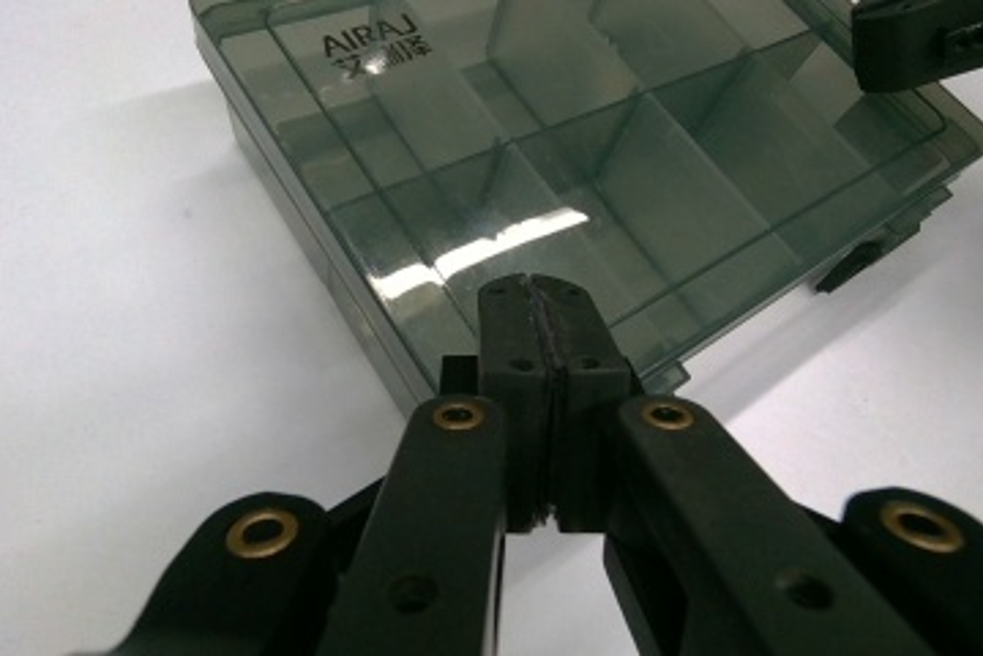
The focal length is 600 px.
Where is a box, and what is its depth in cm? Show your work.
Position in the image: (566, 151)
Endpoints: (277, 206), (937, 206)
Size in the image = 937 - 277 = 660 px
Physical size ≈ 19.1 cm
Distance = focal length · physical size / size in the image = 600 · 19.1 / 660 = 17.4 cm
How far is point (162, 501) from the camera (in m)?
0.13
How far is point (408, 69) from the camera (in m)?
0.15
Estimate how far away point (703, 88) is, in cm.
18.4
